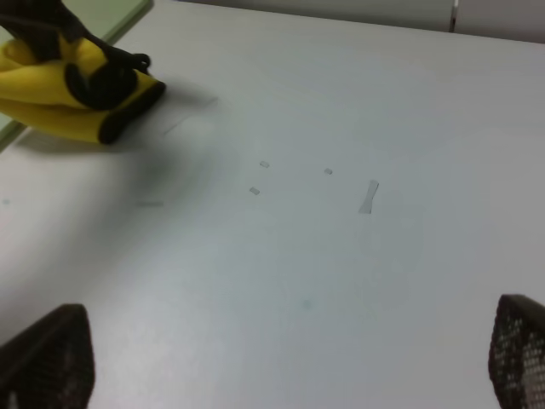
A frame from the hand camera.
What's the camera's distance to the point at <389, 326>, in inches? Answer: 15.2 inches.
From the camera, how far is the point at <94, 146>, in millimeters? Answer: 558 millimeters.
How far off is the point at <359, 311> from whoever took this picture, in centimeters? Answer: 39.8 centimeters.
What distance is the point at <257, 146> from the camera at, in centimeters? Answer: 53.2 centimeters.
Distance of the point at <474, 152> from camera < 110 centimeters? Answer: Yep.
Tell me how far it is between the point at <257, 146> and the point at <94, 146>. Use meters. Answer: 0.177 meters.
